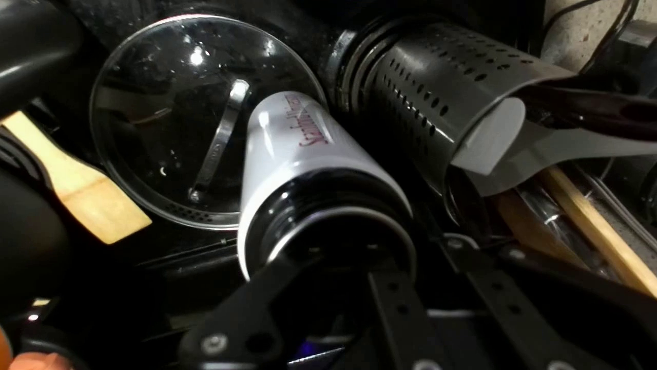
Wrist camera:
- What's the distance to the point at x=208, y=272 from the camera position?
1. 468 millimeters
2. 150 millimeters
3. 265 millimeters
- 1
- the perforated steel utensil holder seen at x=426, y=97 or the point at x=42, y=149 nearer to camera
1. the point at x=42, y=149
2. the perforated steel utensil holder seen at x=426, y=97
- 2
- Is the point at x=58, y=215 nearer the camera than the point at x=563, y=148, or is it the reverse?
1. the point at x=58, y=215
2. the point at x=563, y=148
- 2
- the depth at the point at x=315, y=34?
1. 173 millimeters
2. 42 millimeters
3. 85 millimeters
4. 352 millimeters
- 4
- Estimate, in the real 3D scene, the distance from the point at x=315, y=34 to the perforated steel utensil holder seen at x=426, y=97.
1. 142 millimeters
2. 281 millimeters
- 1
- Tell me how far into the scene the point at x=214, y=18 sits, measured from the camera.
1. 605 millimeters
2. 172 millimeters
3. 322 millimeters
- 3
- From the viewpoint of this shot, is the point at x=15, y=309 under 640 millimeters away?
1. No
2. Yes
- 2
